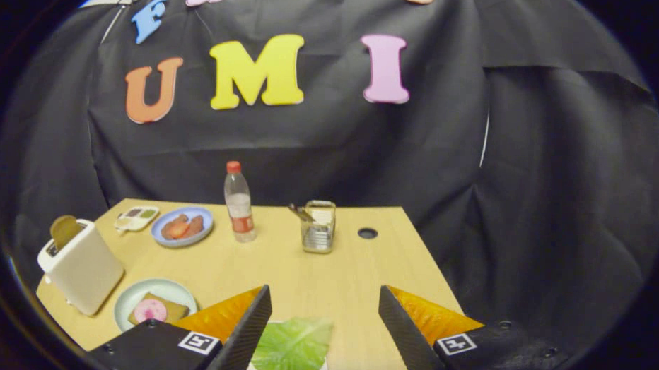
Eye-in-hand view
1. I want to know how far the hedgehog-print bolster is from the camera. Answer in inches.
not in view
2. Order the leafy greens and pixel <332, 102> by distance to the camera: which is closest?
the leafy greens
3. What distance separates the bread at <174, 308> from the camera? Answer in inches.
~10.7 inches
